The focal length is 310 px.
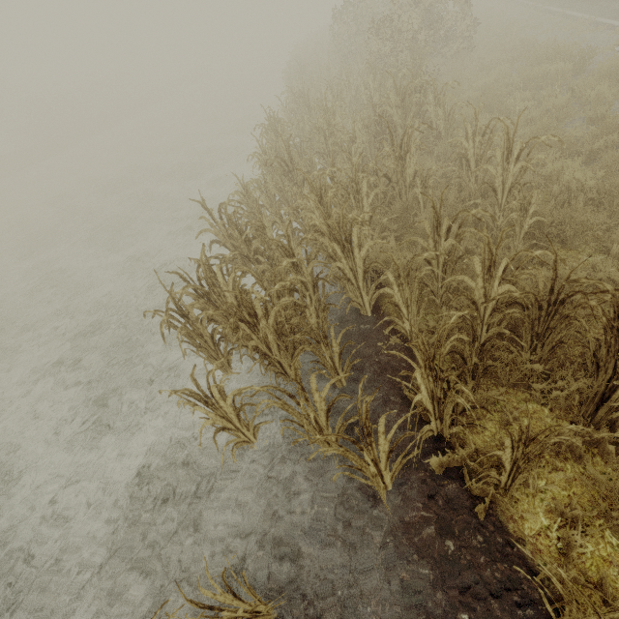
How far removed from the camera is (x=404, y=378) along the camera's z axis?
4.00m

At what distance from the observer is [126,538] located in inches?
146

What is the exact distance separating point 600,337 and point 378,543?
343 centimetres

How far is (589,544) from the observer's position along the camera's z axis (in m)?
2.51

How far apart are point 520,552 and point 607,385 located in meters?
1.60

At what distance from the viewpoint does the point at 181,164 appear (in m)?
16.1

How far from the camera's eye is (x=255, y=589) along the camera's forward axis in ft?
9.84

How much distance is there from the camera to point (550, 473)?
289 centimetres

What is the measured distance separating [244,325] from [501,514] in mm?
3058

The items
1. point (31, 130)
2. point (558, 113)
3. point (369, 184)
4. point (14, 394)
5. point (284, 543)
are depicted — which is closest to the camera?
point (284, 543)

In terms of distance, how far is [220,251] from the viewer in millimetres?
8156

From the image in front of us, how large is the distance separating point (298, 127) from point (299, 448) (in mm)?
10306

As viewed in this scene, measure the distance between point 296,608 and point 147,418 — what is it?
3.41m

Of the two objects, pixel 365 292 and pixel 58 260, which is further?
pixel 58 260

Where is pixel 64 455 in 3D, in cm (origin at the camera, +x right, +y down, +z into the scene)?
(-388, 230, 490)

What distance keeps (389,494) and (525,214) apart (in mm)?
3971

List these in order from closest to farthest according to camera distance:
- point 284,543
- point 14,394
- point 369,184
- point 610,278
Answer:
point 284,543, point 610,278, point 369,184, point 14,394

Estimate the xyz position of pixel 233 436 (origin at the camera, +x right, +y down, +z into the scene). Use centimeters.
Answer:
(-104, 174, 423)

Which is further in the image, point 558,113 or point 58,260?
point 58,260

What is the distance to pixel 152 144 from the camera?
2352 cm

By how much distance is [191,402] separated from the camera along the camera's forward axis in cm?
325

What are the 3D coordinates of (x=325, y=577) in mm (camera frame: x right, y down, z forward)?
(149, 2503, 2887)

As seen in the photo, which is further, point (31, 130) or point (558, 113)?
point (31, 130)
